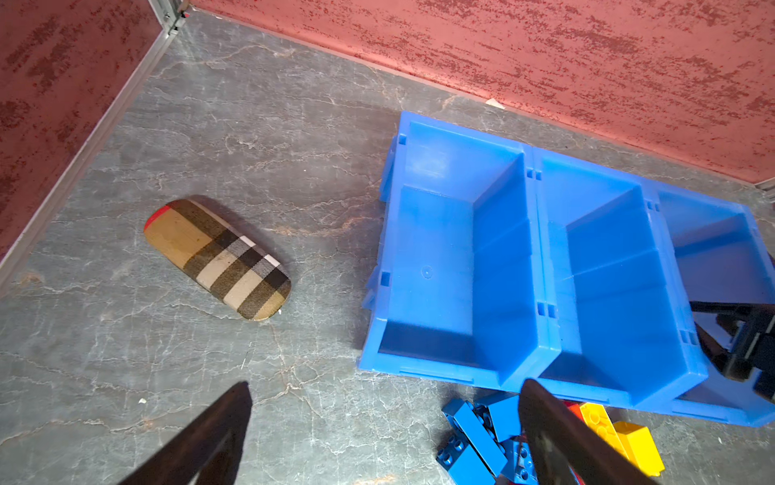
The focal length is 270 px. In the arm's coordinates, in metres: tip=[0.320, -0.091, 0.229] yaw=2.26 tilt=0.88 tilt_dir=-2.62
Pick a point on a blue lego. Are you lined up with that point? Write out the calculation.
Blue lego: pixel (496, 406)
Going straight down, the gripper lands at: (343, 371)
Gap right in the image ≈ 0.158 m
Gap up in the image ≈ -0.032 m
Image right, in the arm's axes = (cos(yaw), sin(yaw)) = (cos(2.26), sin(2.26)) = (-0.636, 0.772)
Image up, in the arm's axes = (-sin(yaw), cos(yaw)) = (-0.772, -0.636)
Move = gap right × image right + gap up × image up = 0.158 × (-0.636, 0.772) + (-0.032) × (-0.772, -0.636) = (-0.076, 0.142) m
Target = tip + move = (0.320, -0.091) + (-0.076, 0.142) = (0.244, 0.051) m
Length of the move = √((-0.076)² + 0.142²) = 0.161 m
Lined up (within 0.02 m)? 0.161 ≥ 0.02, so no
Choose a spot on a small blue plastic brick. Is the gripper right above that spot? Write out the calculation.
Small blue plastic brick: pixel (458, 411)
Going straight down, the gripper lands at: (343, 371)
Gap right in the image ≈ 0.115 m
Gap up in the image ≈ -0.034 m
Image right, in the arm's axes = (cos(yaw), sin(yaw)) = (cos(2.26), sin(2.26)) = (-0.636, 0.772)
Image up, in the arm's axes = (-sin(yaw), cos(yaw)) = (-0.772, -0.636)
Move = gap right × image right + gap up × image up = 0.115 × (-0.636, 0.772) + (-0.034) × (-0.772, -0.636) = (-0.047, 0.110) m
Target = tip + move = (0.320, -0.091) + (-0.047, 0.110) = (0.273, 0.019) m
Length of the move = √((-0.047)² + 0.110²) = 0.120 m
Lined up (within 0.02 m)? 0.120 ≥ 0.02, so no
